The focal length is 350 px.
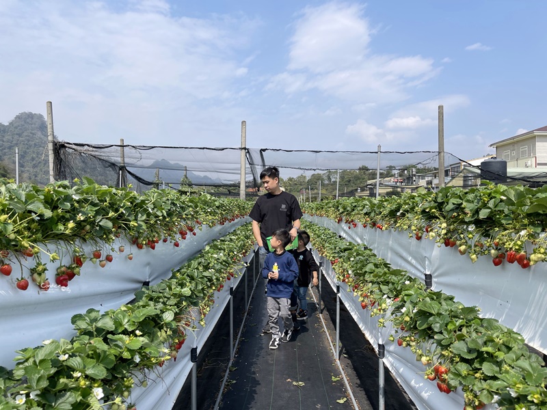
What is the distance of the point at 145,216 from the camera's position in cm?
275

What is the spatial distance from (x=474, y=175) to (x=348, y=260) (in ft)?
23.4

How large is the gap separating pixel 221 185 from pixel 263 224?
9576 millimetres

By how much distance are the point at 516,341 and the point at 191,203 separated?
346 centimetres

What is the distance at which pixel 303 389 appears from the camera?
3545mm

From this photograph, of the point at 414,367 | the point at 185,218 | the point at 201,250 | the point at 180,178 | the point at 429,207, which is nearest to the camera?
the point at 414,367

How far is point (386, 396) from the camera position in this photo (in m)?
3.39

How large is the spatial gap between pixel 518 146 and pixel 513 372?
33.5m

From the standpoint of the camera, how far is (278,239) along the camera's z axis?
13.6 ft

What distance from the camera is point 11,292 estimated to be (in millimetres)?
1706

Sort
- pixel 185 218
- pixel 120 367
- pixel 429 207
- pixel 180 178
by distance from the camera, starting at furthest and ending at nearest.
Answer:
1. pixel 180 178
2. pixel 185 218
3. pixel 429 207
4. pixel 120 367

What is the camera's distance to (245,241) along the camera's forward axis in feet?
21.2

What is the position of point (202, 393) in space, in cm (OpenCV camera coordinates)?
(-72, 193, 361)

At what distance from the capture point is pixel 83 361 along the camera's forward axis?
56.7 inches

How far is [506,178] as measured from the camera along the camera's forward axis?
28.2 ft

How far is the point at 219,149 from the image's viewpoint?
9.82 metres

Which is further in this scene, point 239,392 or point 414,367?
point 239,392

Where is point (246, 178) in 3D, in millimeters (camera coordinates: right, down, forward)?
(-997, -972, 13023)

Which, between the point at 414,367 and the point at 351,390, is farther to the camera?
the point at 351,390

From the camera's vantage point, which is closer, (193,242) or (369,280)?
(369,280)

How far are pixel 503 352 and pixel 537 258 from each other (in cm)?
69

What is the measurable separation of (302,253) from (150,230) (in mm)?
3018

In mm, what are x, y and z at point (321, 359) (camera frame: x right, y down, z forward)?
(579, 1878, 4297)
